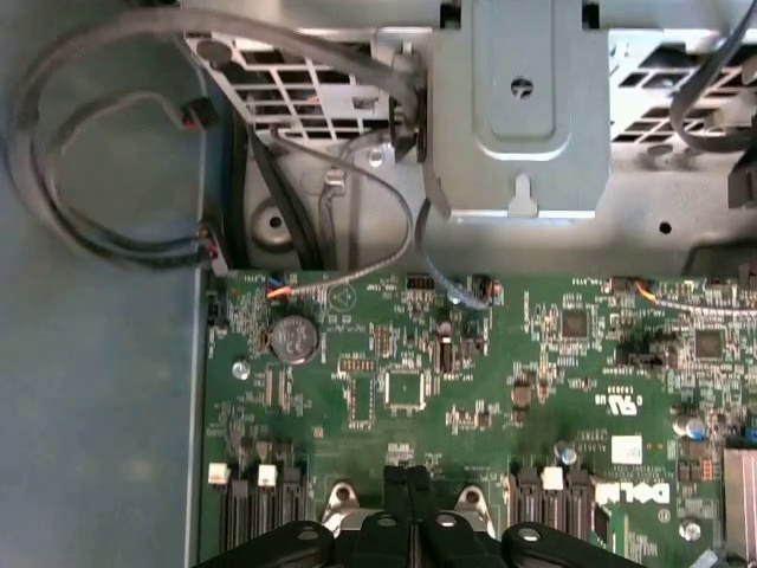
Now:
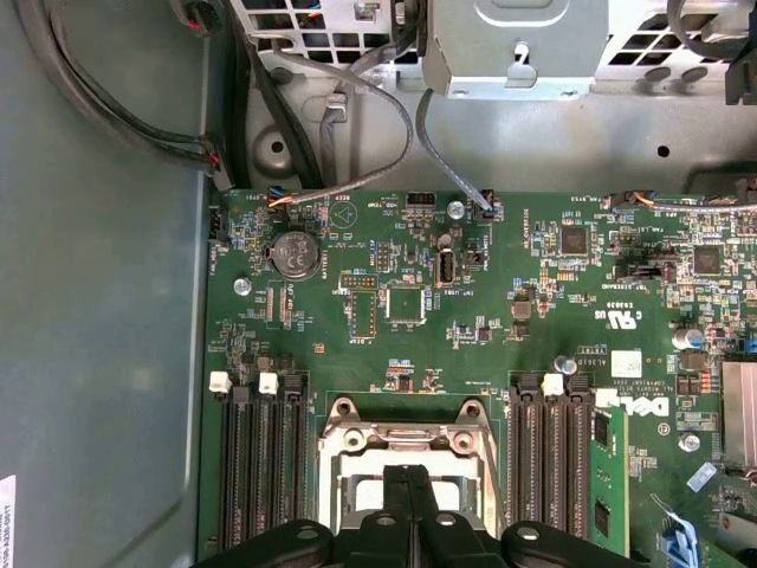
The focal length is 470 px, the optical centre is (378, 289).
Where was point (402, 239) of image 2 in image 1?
[402, 322]
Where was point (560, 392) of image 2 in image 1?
[559, 486]
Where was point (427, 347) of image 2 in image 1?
[427, 432]
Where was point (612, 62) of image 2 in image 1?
[613, 140]
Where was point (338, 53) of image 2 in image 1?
[337, 133]
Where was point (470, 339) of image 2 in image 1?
[469, 424]
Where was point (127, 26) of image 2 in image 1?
[122, 143]
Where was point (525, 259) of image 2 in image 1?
[526, 344]
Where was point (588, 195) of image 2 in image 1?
[589, 278]
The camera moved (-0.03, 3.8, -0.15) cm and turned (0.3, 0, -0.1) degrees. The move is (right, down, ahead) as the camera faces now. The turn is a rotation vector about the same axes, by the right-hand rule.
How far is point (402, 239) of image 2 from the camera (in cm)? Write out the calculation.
Same point in image 1: (402, 322)
Lens distortion: small
Without the rotation = (402, 322) rotated by (-0.3, 0, 0.1) degrees = (402, 325)
Shift in y = 325 - 239 = 86 px
Pixels from centre = 325 - 289 = 36 px
Depth = (focal length * move down - pixels from centre * move ahead) / shift = (470 * 3.8 - 36 * (-0.15)) / 86 = (1786 - (-5.4)) / 86 = 1791.4 / 86 = 20.8 cm
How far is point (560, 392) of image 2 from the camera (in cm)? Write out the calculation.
Same point in image 1: (559, 486)
Lens distortion: small
Without the rotation = (559, 486) rotated by (-0.3, 0, 0.1) degrees = (559, 489)
Shift in y = 489 - 392 = 97 px
Pixels from centre = 489 - 289 = 200 px
Depth = (focal length * move down - pixels from centre * move ahead) / shift = (470 * 3.8 - 200 * (-0.15)) / 97 = (1786 - (-30)) / 97 = 1816 / 97 = 18.7 cm
